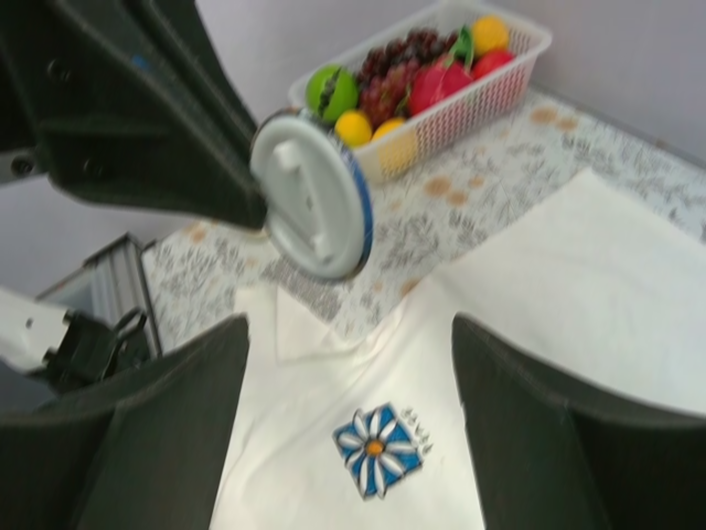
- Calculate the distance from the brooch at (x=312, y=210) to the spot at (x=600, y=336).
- 43.9 centimeters.
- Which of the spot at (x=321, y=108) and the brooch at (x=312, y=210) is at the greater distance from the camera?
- The spot at (x=321, y=108).
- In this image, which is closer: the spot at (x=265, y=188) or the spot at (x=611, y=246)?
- The spot at (x=265, y=188).
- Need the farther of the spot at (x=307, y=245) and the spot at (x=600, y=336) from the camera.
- The spot at (x=600, y=336).
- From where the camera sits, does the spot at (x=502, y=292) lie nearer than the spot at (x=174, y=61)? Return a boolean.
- False
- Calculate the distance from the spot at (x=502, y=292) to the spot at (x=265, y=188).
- 44.1 centimeters.
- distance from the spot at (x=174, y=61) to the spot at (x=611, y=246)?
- 51.4 centimeters.
